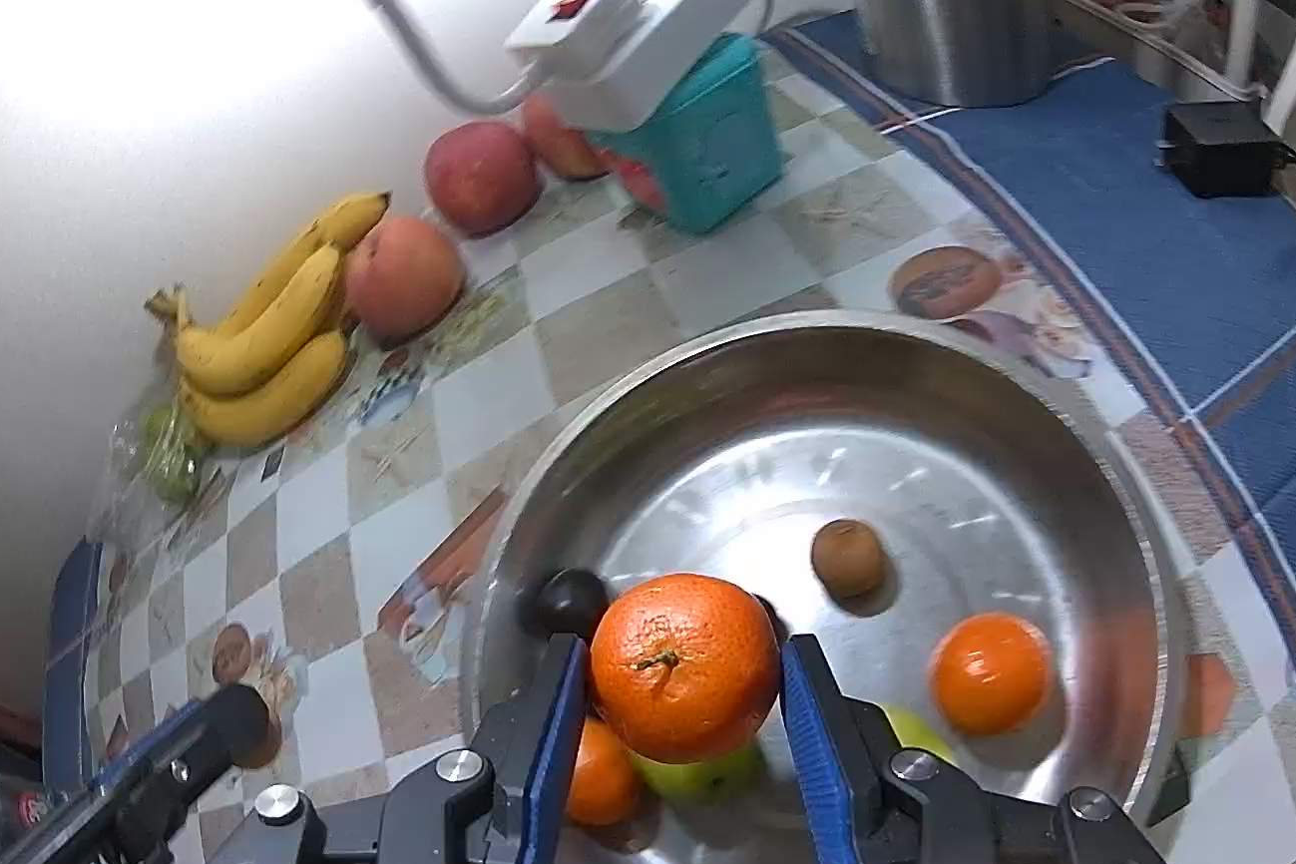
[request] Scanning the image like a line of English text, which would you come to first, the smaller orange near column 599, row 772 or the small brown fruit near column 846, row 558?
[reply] the smaller orange
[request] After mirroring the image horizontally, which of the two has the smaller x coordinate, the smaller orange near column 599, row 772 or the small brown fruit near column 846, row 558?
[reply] the small brown fruit
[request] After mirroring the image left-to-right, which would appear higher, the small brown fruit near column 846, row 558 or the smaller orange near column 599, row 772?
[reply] the small brown fruit
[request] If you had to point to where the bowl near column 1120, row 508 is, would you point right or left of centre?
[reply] right
